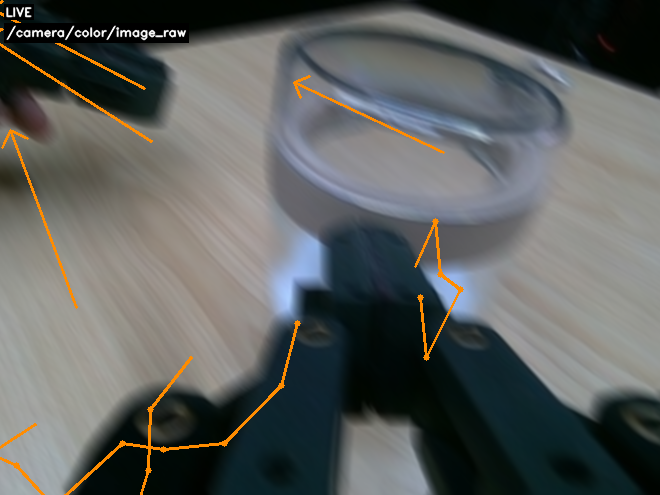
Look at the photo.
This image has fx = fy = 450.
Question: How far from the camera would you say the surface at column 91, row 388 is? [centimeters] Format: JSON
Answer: {"value_cm": 16.0}

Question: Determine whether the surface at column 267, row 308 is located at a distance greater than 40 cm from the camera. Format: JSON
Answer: {"value": false}

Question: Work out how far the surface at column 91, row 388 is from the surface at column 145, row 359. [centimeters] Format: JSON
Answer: {"value_cm": 2.0}

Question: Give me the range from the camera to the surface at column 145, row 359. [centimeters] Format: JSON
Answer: {"value_cm": 17.0}

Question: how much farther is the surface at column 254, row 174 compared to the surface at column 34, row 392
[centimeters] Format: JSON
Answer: {"value_cm": 11.4}

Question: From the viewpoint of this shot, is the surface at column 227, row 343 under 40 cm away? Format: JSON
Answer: {"value": true}

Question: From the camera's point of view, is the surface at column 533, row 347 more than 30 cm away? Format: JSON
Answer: {"value": false}

